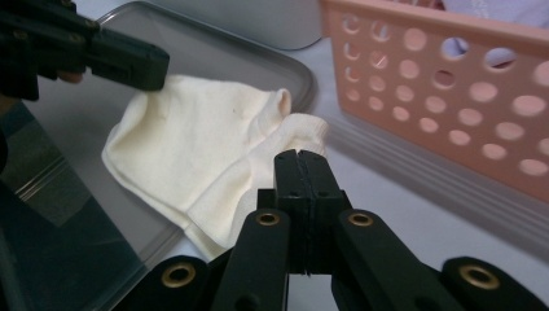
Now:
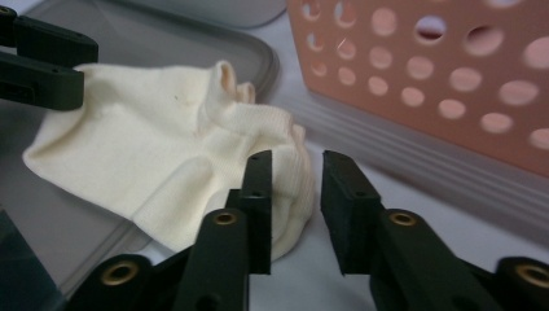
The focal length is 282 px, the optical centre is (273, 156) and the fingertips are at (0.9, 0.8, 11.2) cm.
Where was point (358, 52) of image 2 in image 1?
[386, 87]
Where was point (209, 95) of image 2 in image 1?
[264, 112]
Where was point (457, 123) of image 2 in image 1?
[464, 149]
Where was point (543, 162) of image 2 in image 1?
[530, 185]
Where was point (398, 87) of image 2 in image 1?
[417, 116]
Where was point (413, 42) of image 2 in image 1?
[431, 86]
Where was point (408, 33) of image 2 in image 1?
[427, 79]
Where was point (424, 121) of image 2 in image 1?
[437, 144]
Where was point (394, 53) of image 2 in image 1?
[415, 92]
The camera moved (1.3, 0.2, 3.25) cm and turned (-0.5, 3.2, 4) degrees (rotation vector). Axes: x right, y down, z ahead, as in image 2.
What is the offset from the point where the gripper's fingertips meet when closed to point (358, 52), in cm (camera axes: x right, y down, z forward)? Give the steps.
Match in image 1: (386, 87)
Lens distortion: small
Corrected for the turn = (386, 87) rotated by (0.5, -3.2, -4) degrees = (363, 79)
Shift in y = 79 - 52 = 27 px
Pixels from centre = 79 - 156 = -77 px
Depth = (focal length · move down - pixels from centre · move ahead) / shift = (282 · 0.2 - (-77) · 3.25) / 27 = (56.4 - (-250.25)) / 27 = 306.65 / 27 = 11.4 cm
Right of the camera = (x - centre x) · depth / focal length = (358 - 273) · 11.4 / 282 = 3.4 cm
Down from the camera = (y - centre y) · depth / focal length = (52 - 156) · 11.4 / 282 = -4.2 cm
Offset = (right, down, depth) - fingertips = (3.4, -4.2, 11.4) - (0.9, 0.8, 11.2) = (2.5, -5.0, 0.2) cm
Would closing now pinch that exact spot? no
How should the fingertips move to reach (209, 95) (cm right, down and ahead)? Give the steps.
Match in image 1: (264, 112)
Lens distortion: small
Corrected for the turn = (264, 112) rotated by (0.5, -3.2, -4) degrees = (245, 111)
Shift in x = 245 - 209 = 36 px
Pixels from centre = 245 - 273 = -28 px
Depth = (focal length · move right - pixels from centre · move ahead) / shift = (282 · 1.3 - (-28) · 3.25) / 36 = (366.6 - (-91)) / 36 = 457.6 / 36 = 12.7 cm
Right of the camera = (x - centre x) · depth / focal length = (209 - 273) · 12.7 / 282 = -2.9 cm
Down from the camera = (y - centre y) · depth / focal length = (95 - 156) · 12.7 / 282 = -2.7 cm
Offset = (right, down, depth) - fingertips = (-2.9, -2.7, 12.7) - (0.9, 0.8, 11.2) = (-3.8, -3.5, 1.5) cm
Would closing now pinch that exact spot? no
